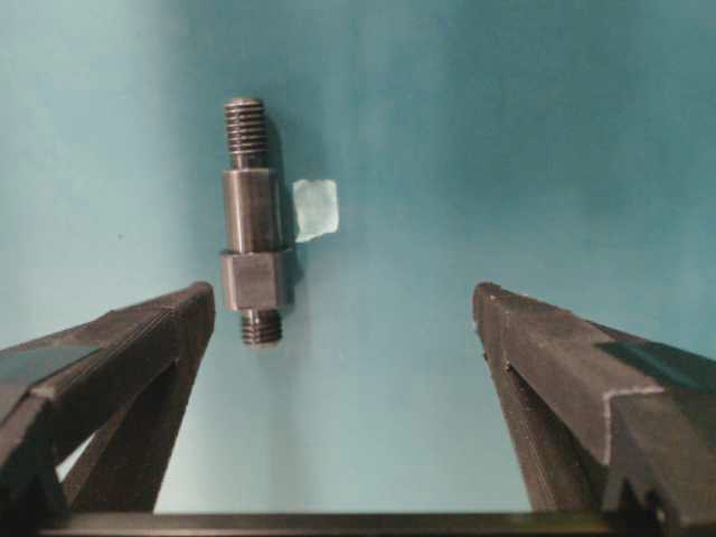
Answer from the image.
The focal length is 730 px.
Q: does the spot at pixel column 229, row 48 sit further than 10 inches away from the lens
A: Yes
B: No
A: B: No
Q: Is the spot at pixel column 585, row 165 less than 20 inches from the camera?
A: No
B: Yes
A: B: Yes
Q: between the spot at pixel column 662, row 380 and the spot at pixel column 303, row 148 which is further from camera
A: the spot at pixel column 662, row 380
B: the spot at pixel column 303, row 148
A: B: the spot at pixel column 303, row 148
